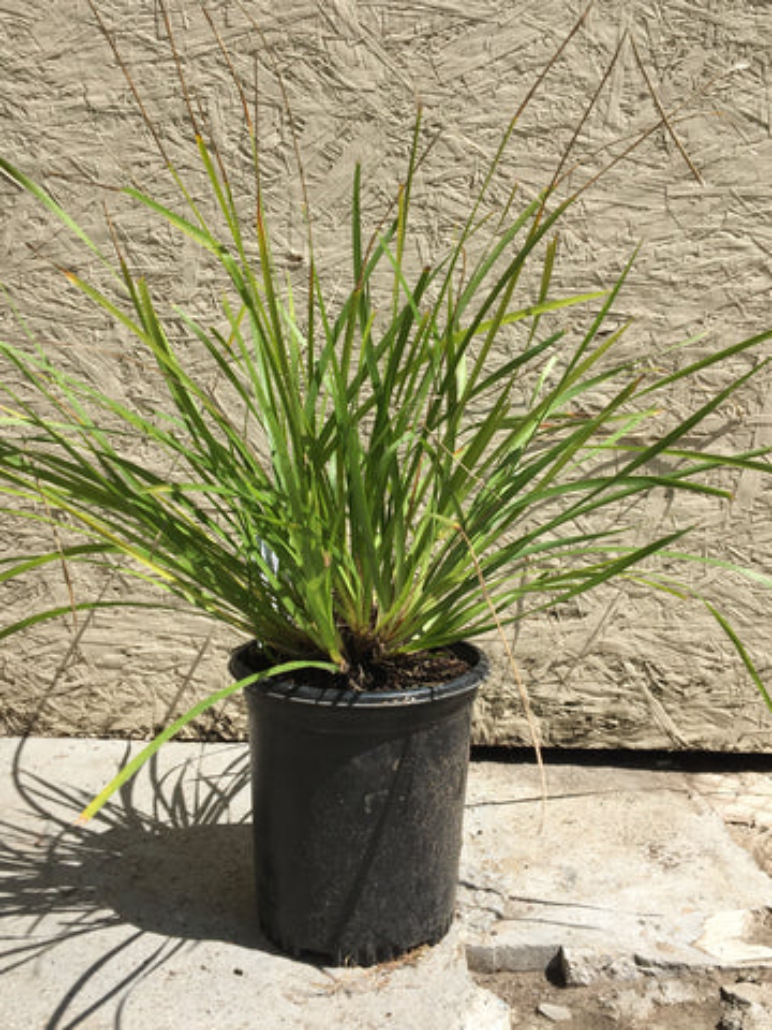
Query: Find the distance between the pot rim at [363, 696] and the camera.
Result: 1069 millimeters
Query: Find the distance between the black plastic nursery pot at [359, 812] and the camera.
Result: 1094 millimeters
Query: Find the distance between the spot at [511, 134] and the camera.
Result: 1380 millimeters
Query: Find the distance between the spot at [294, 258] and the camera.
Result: 1392 millimeters
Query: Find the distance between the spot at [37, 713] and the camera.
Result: 1466 millimeters
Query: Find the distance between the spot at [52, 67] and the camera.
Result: 1375 millimeters
